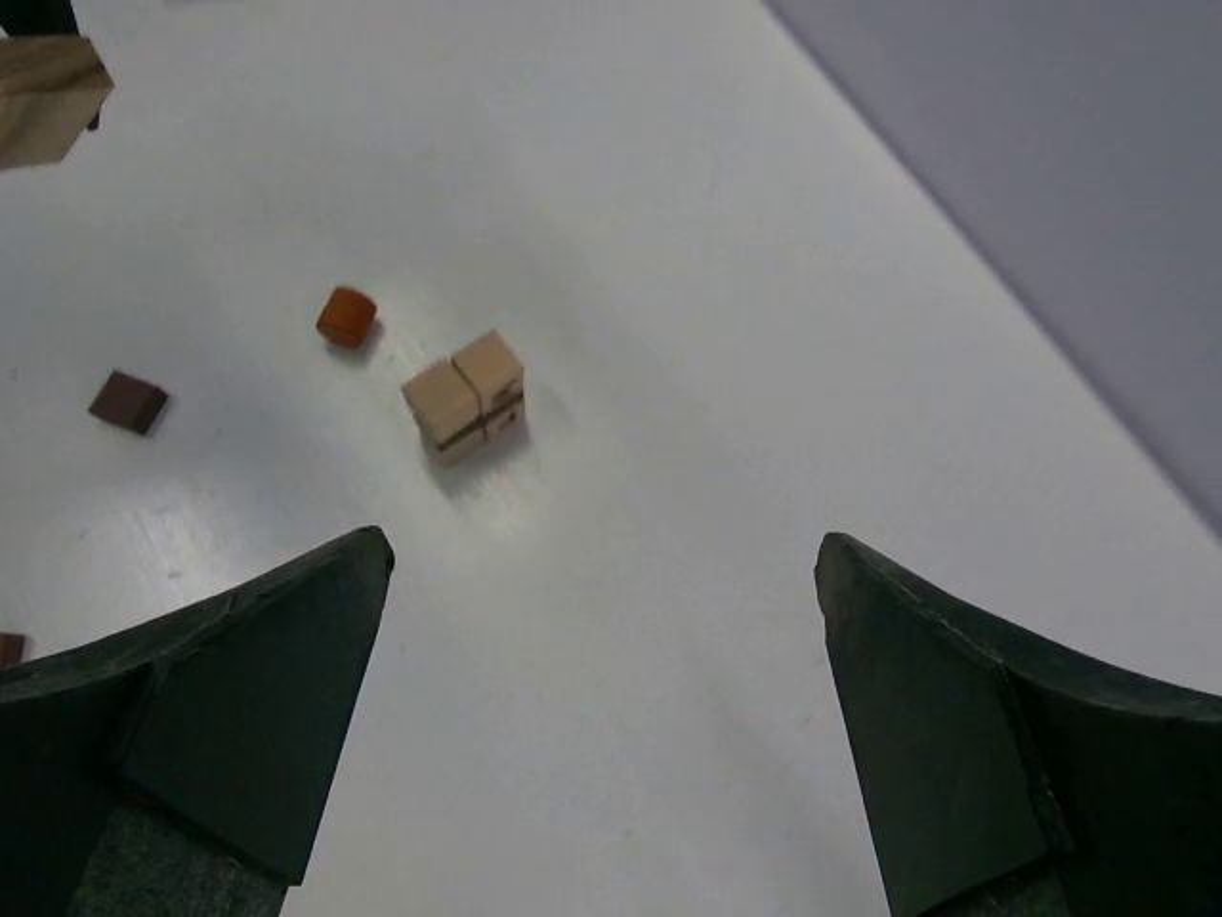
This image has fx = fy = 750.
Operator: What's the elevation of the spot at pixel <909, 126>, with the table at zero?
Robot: 0.030 metres
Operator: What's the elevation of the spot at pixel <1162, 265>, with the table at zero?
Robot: 0.104 metres
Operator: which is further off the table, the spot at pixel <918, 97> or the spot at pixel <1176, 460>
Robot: The spot at pixel <918, 97>
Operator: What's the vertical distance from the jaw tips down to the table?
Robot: 0.312 metres
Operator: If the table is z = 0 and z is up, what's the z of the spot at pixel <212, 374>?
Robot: 0.000 metres
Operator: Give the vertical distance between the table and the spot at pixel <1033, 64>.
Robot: 0.130 metres
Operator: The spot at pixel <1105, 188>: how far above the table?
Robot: 0.110 metres
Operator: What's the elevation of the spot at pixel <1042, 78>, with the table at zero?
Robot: 0.128 metres
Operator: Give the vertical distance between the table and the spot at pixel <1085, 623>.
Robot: 0.000 metres
